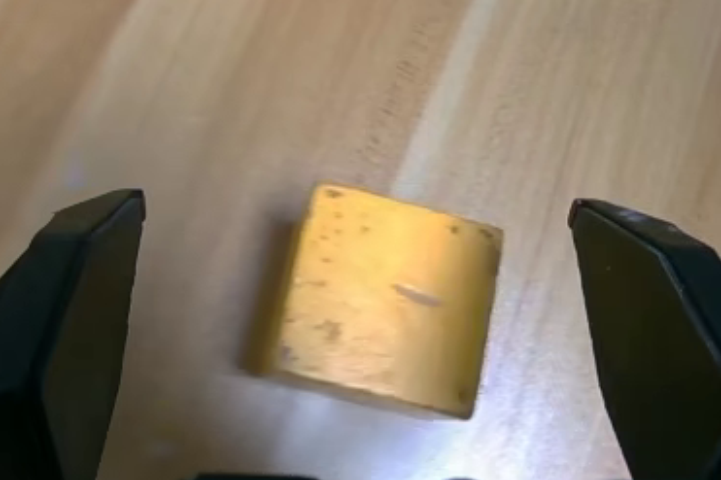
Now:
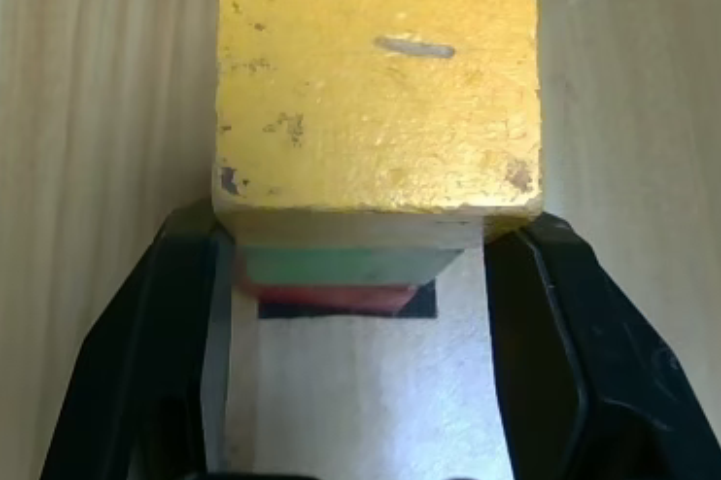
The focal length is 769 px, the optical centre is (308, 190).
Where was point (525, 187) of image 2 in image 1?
moved
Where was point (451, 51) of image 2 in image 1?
moved
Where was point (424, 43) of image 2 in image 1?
moved
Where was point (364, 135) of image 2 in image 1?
moved
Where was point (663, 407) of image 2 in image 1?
on the gripper
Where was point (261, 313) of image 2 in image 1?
out of view
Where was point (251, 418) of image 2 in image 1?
out of view
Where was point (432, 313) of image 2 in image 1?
out of view
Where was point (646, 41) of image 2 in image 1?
out of view
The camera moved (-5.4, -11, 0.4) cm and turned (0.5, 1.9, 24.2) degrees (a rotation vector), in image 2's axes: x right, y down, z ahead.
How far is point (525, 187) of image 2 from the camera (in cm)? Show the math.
Same point in image 1: it moved, so can't triangulate
Depth by eye ≈ 9.1 cm
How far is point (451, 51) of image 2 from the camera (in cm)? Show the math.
Same point in image 1: it moved, so can't triangulate
Depth by eye ≈ 9.4 cm
